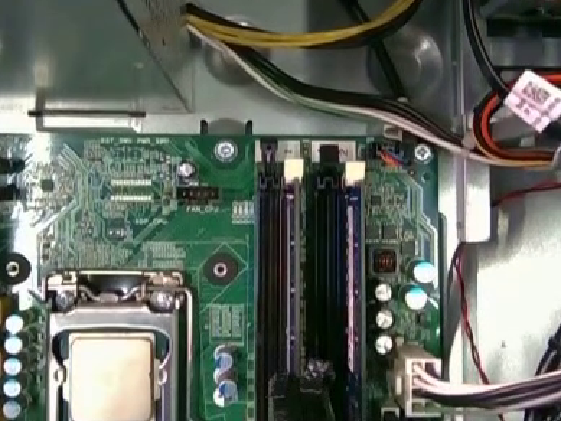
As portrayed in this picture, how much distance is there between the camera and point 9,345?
198 millimetres

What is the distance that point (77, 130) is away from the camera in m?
0.211

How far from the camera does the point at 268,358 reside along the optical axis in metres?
0.199

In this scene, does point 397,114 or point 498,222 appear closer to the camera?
point 397,114

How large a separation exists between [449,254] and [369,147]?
0.178 feet

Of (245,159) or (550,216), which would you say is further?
(550,216)

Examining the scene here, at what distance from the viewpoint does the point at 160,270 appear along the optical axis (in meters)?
0.207

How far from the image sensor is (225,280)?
211 mm

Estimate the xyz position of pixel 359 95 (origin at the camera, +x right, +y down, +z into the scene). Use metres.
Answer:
(0.030, -0.043, 0.211)

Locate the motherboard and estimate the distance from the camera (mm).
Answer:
(137, 209), 209 mm

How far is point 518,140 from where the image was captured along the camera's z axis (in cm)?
19.4

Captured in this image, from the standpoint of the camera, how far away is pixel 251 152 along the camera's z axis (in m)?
0.211

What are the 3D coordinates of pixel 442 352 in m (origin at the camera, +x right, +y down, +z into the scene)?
(0.060, 0.052, 0.216)

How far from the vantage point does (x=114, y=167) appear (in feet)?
0.685

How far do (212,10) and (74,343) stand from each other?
0.135 m

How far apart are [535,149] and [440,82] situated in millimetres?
47

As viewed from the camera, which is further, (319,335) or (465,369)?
(465,369)

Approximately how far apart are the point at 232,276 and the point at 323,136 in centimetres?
6.2
